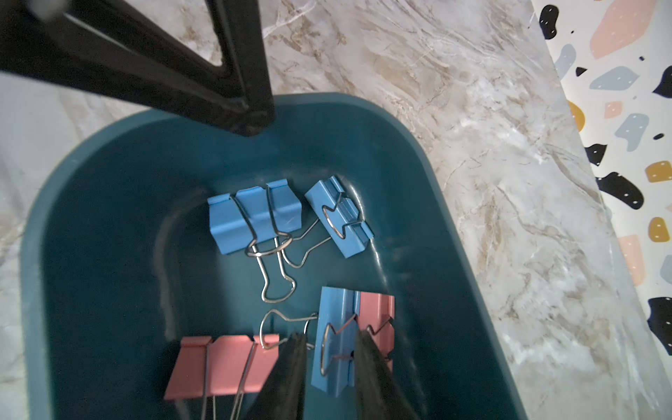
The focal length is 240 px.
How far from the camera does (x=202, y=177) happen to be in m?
0.139

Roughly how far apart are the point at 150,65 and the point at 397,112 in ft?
0.643

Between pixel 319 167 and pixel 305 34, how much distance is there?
12.6cm

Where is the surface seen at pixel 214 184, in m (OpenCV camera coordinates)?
(-0.073, -0.014, 0.147)

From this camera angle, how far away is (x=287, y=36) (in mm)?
203

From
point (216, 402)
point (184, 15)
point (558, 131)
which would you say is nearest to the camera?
point (216, 402)

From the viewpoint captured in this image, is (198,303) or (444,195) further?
(444,195)

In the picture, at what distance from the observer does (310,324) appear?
0.150m

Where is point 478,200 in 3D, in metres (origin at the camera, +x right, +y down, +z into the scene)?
(0.140, -0.007, 0.223)

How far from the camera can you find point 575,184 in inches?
10.82

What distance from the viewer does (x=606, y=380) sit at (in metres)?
0.216

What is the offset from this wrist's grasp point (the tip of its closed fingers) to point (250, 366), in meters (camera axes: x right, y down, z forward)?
(-0.042, 0.025, 0.026)

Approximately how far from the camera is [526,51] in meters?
0.314

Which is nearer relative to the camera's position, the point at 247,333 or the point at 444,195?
the point at 247,333

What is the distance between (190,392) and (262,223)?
0.081m

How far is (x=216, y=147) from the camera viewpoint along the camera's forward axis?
0.122 meters

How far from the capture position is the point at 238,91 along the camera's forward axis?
0.090m

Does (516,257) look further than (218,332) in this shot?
Yes

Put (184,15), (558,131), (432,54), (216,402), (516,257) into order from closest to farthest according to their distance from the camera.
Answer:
(216,402) → (184,15) → (516,257) → (432,54) → (558,131)

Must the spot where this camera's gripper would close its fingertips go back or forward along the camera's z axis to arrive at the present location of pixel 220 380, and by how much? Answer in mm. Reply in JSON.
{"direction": "forward", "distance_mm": 19}

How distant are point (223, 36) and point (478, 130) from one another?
0.257 meters

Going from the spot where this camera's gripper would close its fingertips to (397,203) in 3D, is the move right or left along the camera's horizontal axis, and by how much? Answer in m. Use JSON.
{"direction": "right", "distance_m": 0.042}

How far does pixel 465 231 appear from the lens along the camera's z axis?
209 mm

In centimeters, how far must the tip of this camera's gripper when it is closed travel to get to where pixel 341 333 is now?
3.5

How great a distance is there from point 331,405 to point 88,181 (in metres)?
0.160

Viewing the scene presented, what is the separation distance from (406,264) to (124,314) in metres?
0.149

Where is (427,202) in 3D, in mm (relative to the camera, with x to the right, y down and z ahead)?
(53, -3, 130)
